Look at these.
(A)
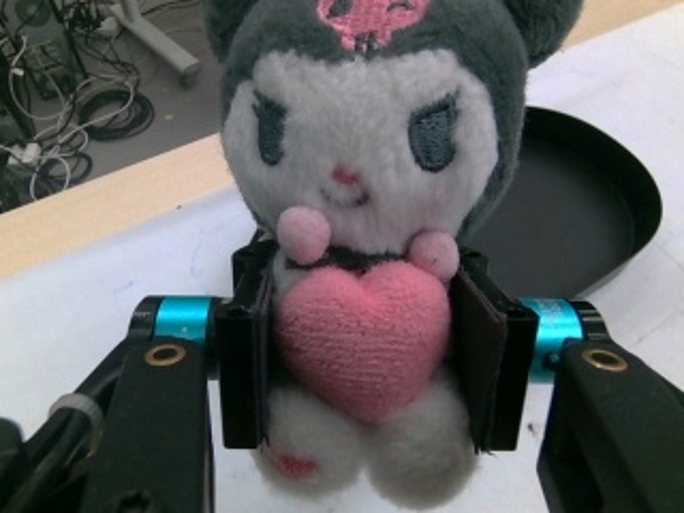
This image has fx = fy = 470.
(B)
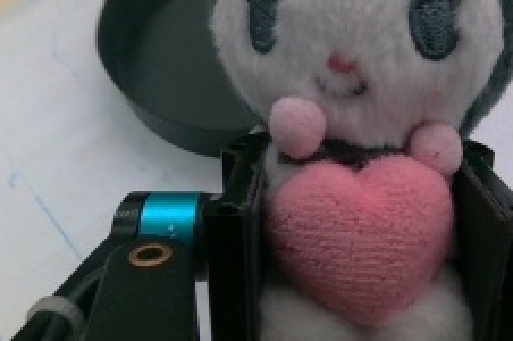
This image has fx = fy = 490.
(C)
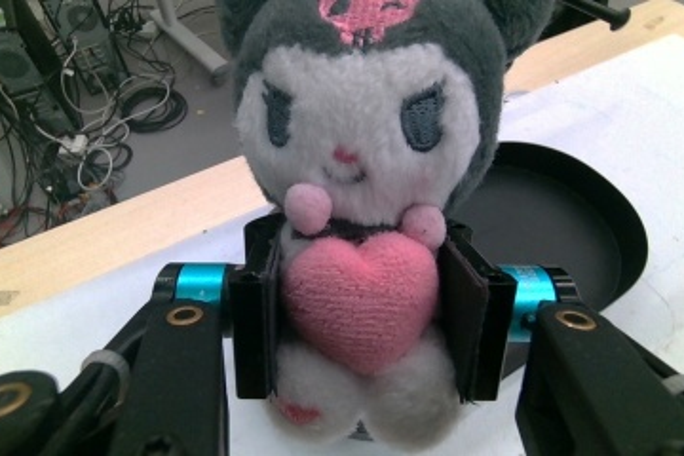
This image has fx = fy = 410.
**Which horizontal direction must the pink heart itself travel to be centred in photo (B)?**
left

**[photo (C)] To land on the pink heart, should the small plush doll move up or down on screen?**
down

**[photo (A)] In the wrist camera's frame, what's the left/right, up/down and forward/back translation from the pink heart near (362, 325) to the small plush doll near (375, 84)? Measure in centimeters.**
0.1 right, 3.3 up and 0.9 back

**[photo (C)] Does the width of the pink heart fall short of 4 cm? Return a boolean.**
true

